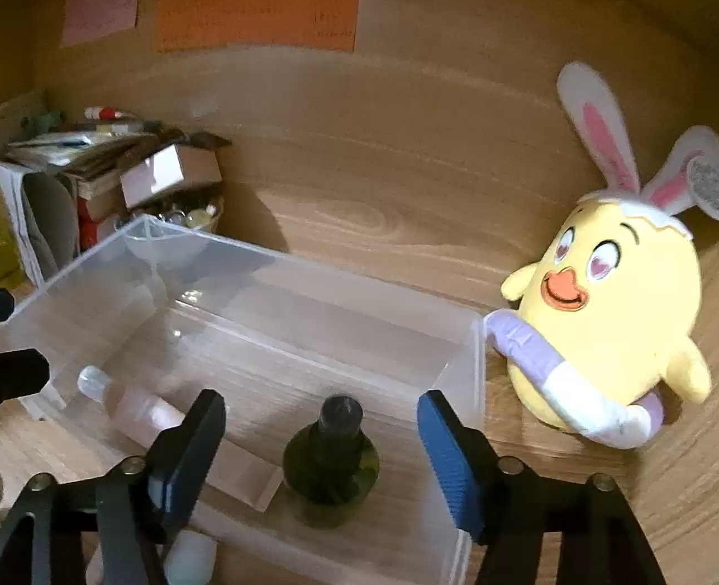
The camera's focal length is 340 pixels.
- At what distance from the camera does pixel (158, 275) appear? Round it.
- 10 inches
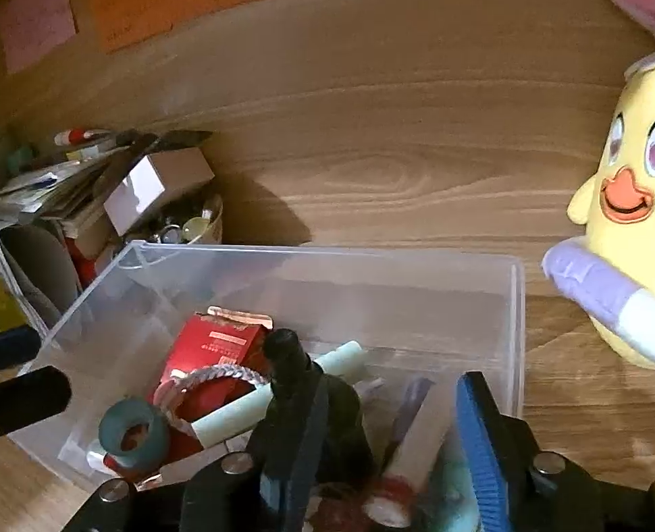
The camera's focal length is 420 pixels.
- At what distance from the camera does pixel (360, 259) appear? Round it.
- 8 inches
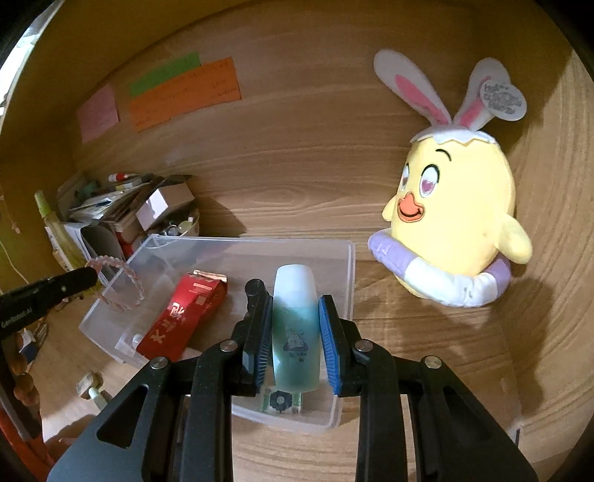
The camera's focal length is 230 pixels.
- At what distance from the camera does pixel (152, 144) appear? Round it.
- 12 inches
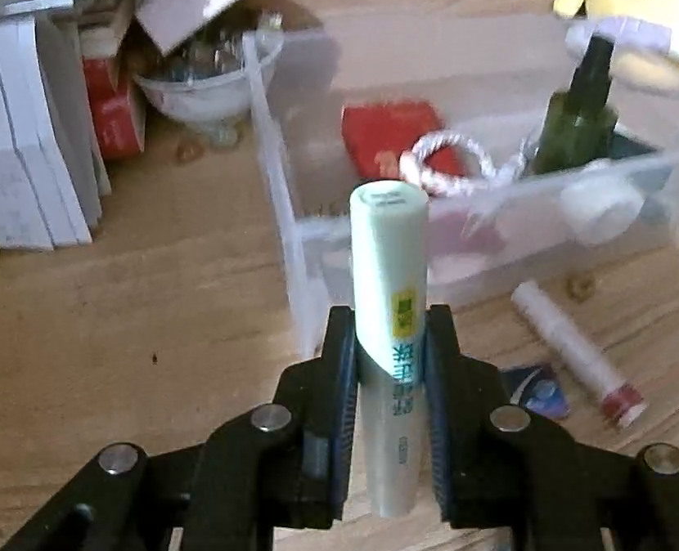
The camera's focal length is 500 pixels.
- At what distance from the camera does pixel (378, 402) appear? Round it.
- 4 inches
